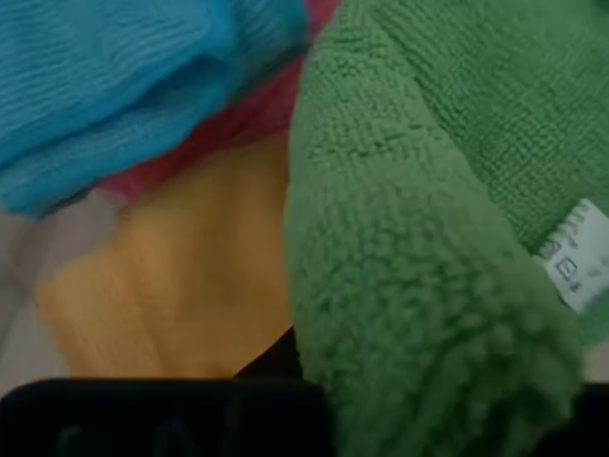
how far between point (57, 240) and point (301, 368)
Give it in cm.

17.9 cm

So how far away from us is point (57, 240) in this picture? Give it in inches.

7.9 in

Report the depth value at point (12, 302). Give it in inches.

7.9 in

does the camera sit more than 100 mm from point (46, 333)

yes

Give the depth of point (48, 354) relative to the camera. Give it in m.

0.207 m

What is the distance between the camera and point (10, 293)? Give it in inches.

7.9 in

